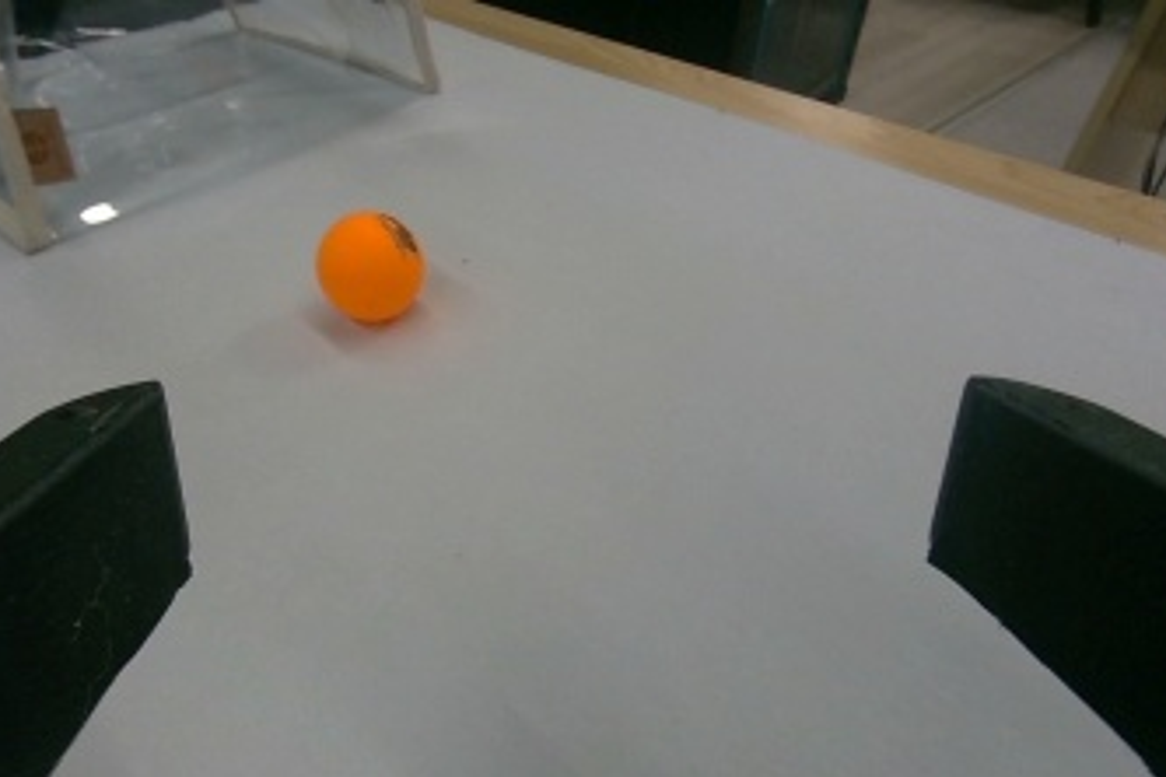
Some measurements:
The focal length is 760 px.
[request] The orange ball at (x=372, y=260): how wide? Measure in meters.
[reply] Something like 0.040 m.
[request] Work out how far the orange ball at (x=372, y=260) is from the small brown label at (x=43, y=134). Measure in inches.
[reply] Around 6.9 in.
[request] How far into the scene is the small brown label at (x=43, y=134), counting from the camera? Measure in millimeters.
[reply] Maybe 326 mm.
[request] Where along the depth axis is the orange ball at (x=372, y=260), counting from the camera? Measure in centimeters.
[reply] 27.1 cm.
